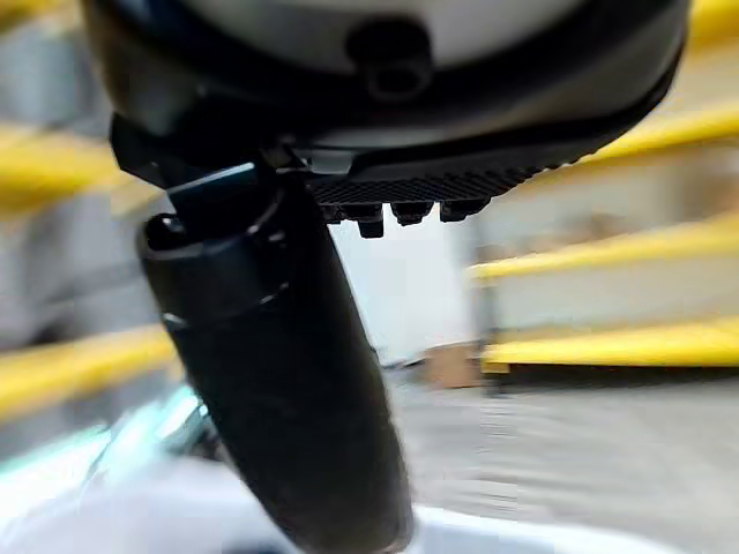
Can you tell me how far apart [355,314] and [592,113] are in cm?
5.3

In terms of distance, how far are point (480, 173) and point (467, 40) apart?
0.085 feet

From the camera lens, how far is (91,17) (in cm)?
4.3

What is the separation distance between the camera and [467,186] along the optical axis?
73mm

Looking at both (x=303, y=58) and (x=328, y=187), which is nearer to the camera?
(x=303, y=58)

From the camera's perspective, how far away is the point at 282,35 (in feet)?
0.144

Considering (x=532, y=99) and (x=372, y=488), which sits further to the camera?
(x=372, y=488)

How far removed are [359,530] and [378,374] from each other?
0.044 m

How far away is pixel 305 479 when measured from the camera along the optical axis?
0.077 metres

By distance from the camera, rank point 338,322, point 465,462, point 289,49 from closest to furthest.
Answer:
point 289,49
point 338,322
point 465,462

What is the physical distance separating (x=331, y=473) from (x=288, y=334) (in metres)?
0.037

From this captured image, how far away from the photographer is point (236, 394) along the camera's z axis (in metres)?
0.065

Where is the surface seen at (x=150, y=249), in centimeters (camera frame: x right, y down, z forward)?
(-3.6, -0.6, 5.7)

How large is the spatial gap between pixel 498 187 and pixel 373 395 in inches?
2.07

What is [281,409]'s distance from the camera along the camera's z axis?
68 millimetres

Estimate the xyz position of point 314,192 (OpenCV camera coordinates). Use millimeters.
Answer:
(-11, -18, 69)

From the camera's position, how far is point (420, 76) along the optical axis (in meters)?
0.049

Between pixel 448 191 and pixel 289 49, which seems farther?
pixel 448 191

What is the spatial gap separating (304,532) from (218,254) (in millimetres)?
72

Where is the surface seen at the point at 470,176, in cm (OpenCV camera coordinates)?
(1.9, -2.2, 6.9)

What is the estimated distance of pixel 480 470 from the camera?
3.006 ft

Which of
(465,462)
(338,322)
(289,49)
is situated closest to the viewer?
(289,49)

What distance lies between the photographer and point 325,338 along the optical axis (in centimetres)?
6.6
